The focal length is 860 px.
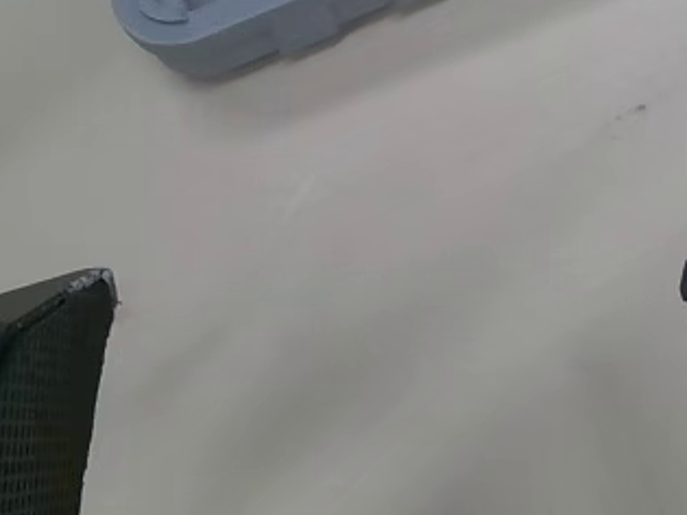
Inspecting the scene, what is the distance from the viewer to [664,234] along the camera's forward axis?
15.1 centimetres

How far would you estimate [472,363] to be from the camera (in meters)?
0.15

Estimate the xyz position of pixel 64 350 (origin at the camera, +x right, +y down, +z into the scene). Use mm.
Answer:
(-28, 9, 85)

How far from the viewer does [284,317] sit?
0.16m

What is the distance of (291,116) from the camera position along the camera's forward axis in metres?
0.17

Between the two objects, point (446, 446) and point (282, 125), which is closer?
point (446, 446)

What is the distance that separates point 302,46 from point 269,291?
0.05m

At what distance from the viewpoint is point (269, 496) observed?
15.2 cm

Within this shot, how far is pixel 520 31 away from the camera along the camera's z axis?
0.17 m

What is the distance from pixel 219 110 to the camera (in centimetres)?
17.8

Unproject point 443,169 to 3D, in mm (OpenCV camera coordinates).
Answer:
(19, -17, 163)

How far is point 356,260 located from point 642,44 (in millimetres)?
69

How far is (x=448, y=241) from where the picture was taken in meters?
0.16

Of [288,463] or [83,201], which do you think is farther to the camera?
[83,201]

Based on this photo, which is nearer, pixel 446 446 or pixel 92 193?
pixel 446 446

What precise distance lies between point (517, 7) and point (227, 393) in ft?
0.31

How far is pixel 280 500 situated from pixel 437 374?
35mm

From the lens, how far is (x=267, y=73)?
0.18 meters

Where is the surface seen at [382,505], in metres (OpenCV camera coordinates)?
(0.007, 0.042, 0.149)

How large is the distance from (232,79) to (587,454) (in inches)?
3.97
